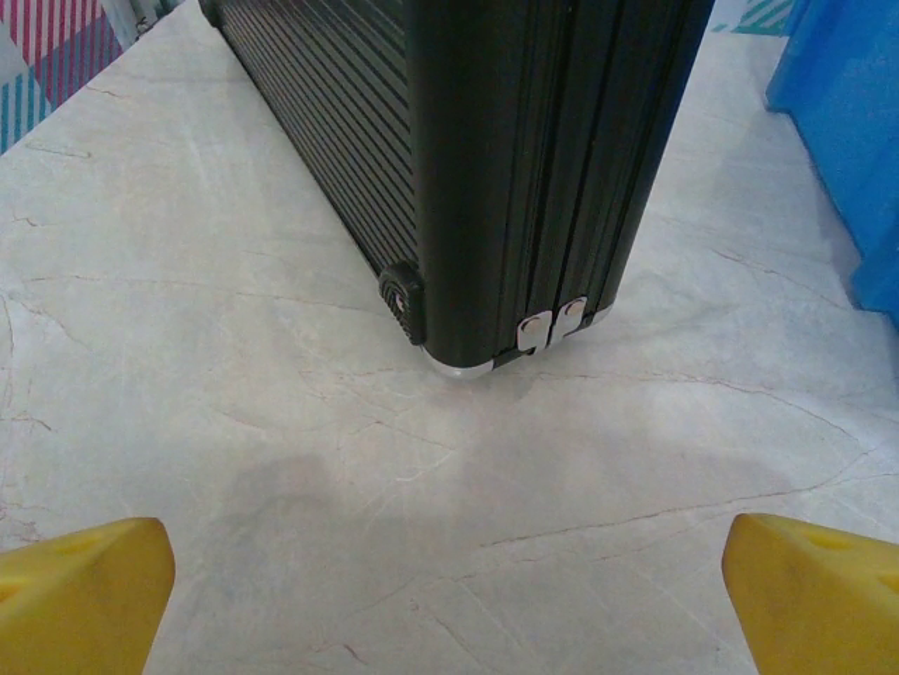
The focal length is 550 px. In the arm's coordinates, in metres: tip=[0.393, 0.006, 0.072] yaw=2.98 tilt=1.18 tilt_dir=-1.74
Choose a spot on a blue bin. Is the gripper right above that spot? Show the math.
Blue bin: pixel (835, 80)
Where the gripper would land: (441, 631)
Offset right in the picture ≈ 0.169 m
Offset up in the picture ≈ 0.203 m
Picture right, in the arm's axes = (cos(yaw), sin(yaw)) = (cos(2.98), sin(2.98)) = (-0.987, 0.161)
Picture up, in the arm's axes = (-sin(yaw), cos(yaw)) = (-0.161, -0.987)
Move = offset right × picture right + offset up × picture up = 0.169 × (-0.987, 0.161) + 0.203 × (-0.161, -0.987) = (-0.199, -0.173) m
New position = tip + move = (0.393, 0.006) + (-0.199, -0.173) = (0.194, -0.167) m
Distance to move = √((-0.199)² + (-0.173)²) = 0.264 m
Lined up (within 0.02 m)? 0.264 ≥ 0.02, so no
